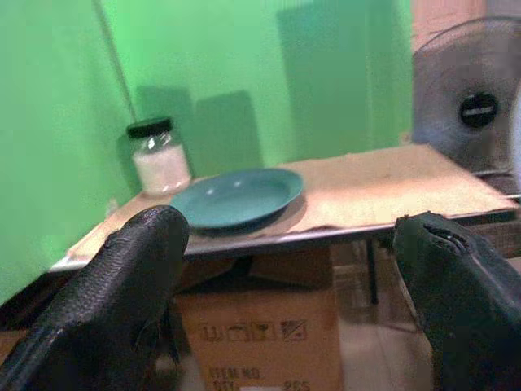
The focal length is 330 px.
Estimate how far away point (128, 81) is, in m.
0.681
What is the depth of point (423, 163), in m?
0.601
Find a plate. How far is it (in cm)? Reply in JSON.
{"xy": [241, 197], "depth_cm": 57.7}
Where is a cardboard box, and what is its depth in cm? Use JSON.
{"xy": [259, 314], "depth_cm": 65.6}
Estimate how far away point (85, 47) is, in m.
0.632
